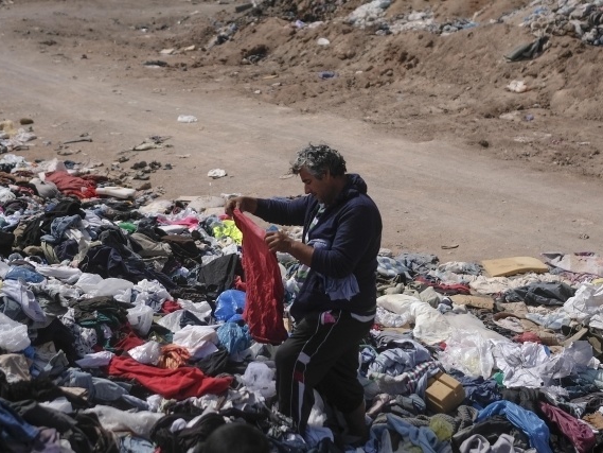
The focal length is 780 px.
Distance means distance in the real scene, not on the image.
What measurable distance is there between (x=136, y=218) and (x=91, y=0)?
21.5 m

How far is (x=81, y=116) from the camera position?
1438 centimetres

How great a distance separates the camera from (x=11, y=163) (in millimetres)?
10600

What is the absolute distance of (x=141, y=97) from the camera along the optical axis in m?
15.9

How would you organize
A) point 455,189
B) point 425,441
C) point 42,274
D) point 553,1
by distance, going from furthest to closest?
point 553,1 → point 455,189 → point 42,274 → point 425,441

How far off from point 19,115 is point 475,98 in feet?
27.3

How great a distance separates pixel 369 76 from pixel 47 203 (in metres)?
8.70

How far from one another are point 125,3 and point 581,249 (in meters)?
22.6

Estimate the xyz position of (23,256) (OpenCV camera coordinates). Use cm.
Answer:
(-233, 25, 661)

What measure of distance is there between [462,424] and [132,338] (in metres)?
2.15

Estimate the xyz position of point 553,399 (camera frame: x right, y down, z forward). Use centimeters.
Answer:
(166, 114, 514)

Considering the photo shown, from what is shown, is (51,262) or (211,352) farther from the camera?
(51,262)

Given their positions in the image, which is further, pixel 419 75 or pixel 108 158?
pixel 419 75

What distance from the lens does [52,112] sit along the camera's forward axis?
14609 millimetres

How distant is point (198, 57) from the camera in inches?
765

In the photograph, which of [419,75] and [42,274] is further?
[419,75]

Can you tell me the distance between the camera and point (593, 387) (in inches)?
217

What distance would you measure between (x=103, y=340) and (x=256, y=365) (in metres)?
1.02

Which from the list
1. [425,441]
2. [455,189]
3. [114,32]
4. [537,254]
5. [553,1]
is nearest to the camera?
[425,441]

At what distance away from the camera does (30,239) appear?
22.7 ft

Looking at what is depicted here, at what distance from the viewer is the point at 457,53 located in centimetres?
1529

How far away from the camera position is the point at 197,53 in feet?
65.9

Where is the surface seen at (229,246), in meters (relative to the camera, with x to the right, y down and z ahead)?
(-0.70, 0.20, 7.62)
